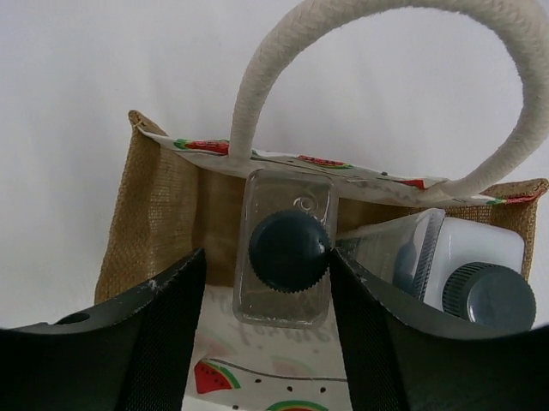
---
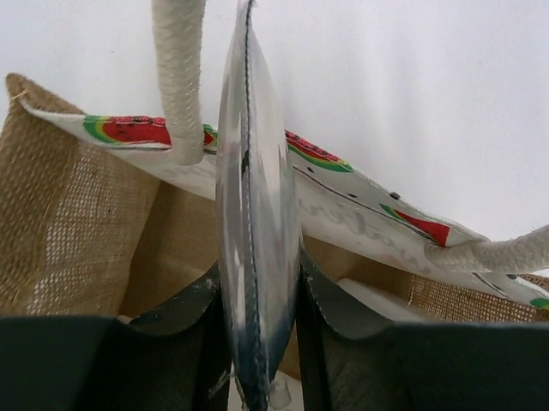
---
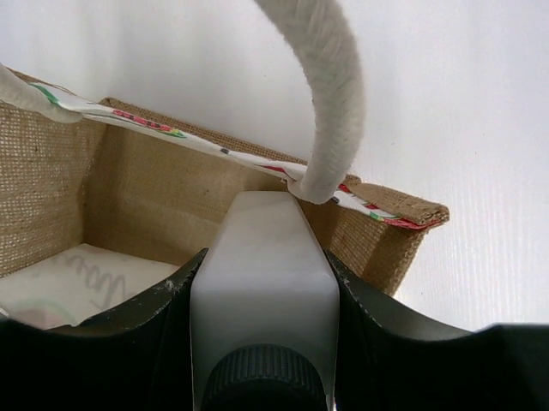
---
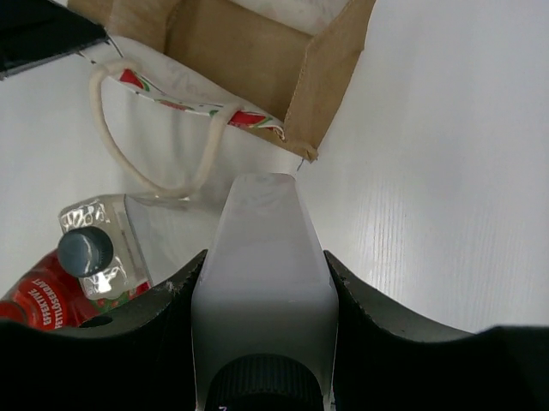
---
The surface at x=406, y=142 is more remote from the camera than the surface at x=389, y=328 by 0.30 metres.
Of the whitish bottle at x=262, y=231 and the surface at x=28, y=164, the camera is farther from the surface at x=28, y=164.
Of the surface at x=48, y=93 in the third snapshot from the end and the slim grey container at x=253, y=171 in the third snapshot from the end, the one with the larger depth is the surface at x=48, y=93 in the third snapshot from the end.
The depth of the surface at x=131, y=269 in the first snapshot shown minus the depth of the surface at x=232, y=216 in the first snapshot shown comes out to -0.13 metres.
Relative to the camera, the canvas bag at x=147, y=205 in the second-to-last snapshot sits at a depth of 0.27 metres.
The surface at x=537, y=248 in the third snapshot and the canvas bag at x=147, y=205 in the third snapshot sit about 0.33 metres from each other.
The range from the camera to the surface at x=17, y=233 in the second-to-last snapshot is 0.18 metres.
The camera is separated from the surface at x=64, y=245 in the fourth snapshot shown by 0.23 metres.
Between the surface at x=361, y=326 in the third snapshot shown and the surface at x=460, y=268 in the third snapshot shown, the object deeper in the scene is the surface at x=460, y=268 in the third snapshot shown.
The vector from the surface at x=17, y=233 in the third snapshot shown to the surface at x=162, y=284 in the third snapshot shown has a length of 0.13 metres.
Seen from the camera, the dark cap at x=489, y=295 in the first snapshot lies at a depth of 0.14 metres.
